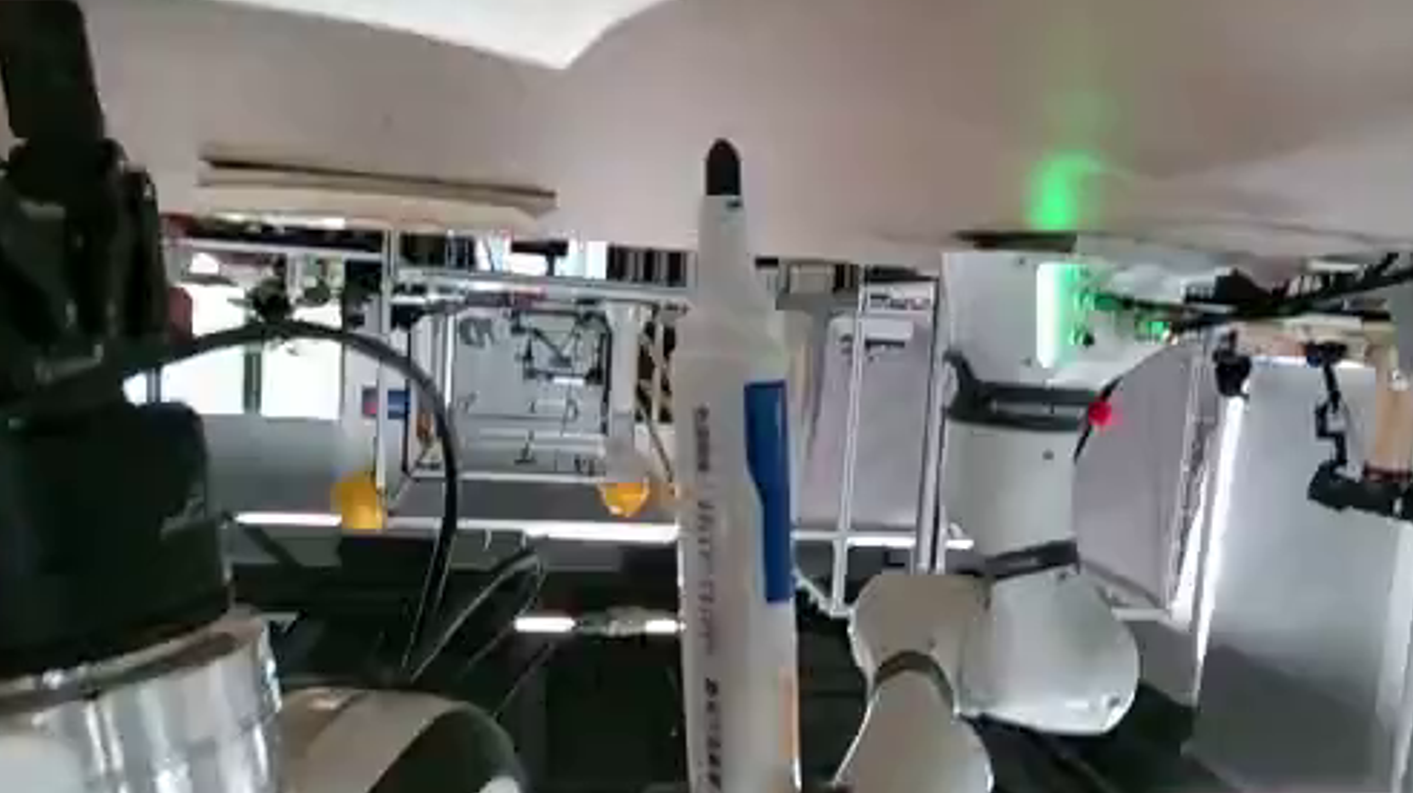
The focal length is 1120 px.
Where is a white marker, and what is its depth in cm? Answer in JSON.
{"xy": [745, 696], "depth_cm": 13.4}
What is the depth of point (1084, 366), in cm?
84.6
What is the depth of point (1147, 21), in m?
0.259
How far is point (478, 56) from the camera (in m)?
0.360
